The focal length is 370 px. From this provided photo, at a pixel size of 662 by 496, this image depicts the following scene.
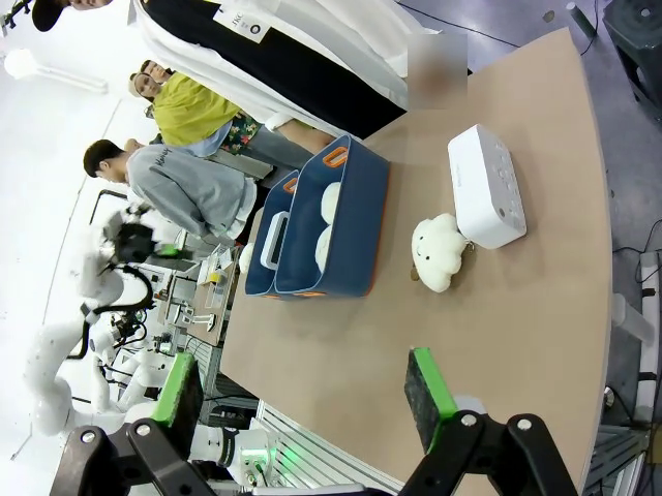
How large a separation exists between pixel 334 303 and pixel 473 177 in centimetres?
39.1

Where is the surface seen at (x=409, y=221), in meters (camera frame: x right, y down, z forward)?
(0.119, -0.052, 0.573)

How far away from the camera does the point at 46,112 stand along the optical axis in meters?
4.063

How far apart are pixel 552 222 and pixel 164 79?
2.390 m

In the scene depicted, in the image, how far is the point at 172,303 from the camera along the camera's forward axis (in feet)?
14.085

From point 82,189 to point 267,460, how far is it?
492.7cm

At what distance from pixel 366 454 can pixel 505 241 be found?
1.151 feet

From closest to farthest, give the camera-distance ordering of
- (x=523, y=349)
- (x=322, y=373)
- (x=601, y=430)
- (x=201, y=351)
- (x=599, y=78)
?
(x=523, y=349) < (x=322, y=373) < (x=601, y=430) < (x=599, y=78) < (x=201, y=351)

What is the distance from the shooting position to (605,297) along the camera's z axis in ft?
0.915

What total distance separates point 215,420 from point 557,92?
2.412 meters

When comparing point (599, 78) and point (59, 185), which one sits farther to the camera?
point (59, 185)

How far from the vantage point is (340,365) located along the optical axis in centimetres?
61.4

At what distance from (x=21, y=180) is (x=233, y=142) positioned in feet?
13.129

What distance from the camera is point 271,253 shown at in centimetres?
84.1

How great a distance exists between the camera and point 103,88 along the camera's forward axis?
14.674ft

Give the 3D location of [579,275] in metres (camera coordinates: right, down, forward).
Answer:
(0.240, 0.020, 0.309)

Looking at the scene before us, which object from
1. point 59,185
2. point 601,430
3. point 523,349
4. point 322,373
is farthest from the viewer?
point 59,185

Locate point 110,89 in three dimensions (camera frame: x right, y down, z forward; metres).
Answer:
(-3.335, -2.493, 4.565)

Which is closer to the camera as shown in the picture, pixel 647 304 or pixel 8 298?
pixel 647 304

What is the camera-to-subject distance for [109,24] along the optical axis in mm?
3248

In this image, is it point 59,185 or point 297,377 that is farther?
point 59,185

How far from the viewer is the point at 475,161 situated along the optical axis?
1.233ft

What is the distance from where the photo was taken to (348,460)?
2.387 ft
